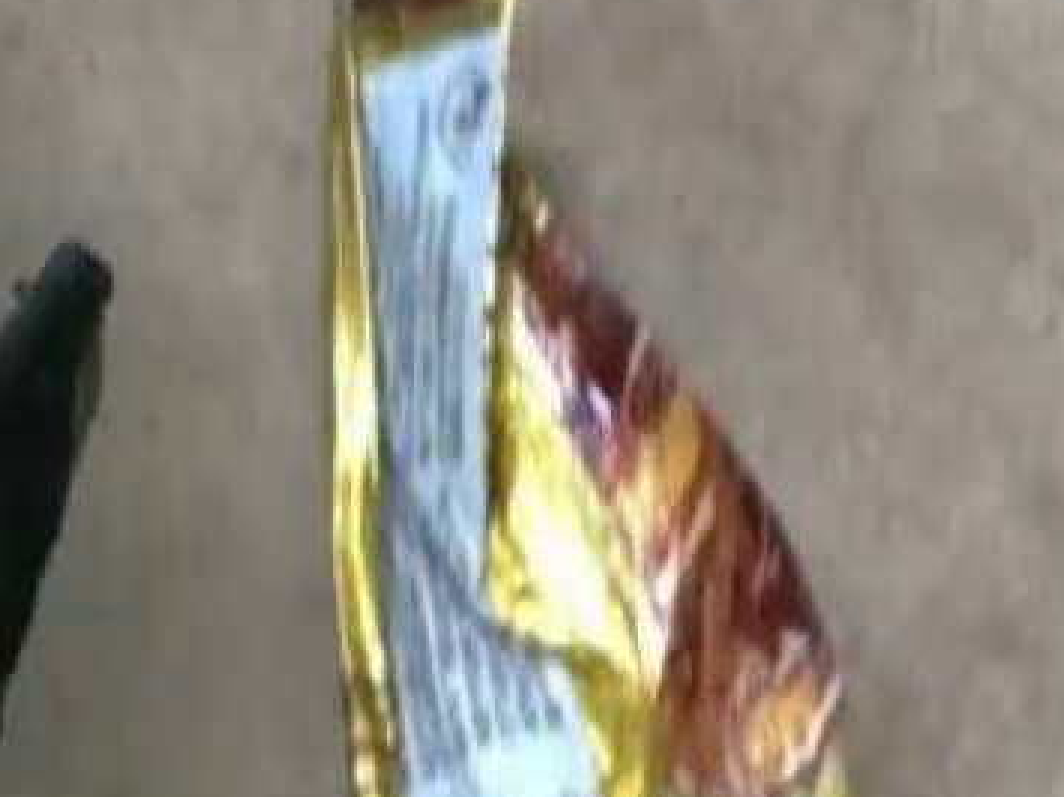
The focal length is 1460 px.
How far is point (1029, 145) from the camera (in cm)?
28.9
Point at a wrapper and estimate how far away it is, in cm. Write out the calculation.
Location: (588, 693)
Edge pixels: (339, 632), (801, 578)
Span in pixels = √((801 - 339)² + (632 - 578)²) = 465 px
Physical span ≈ 7.1 cm
Depth = focal length × physical span / span in pixels = 1460 × 7.1 / 465 = 22.3 cm
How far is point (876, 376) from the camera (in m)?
0.261
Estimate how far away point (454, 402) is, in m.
0.233
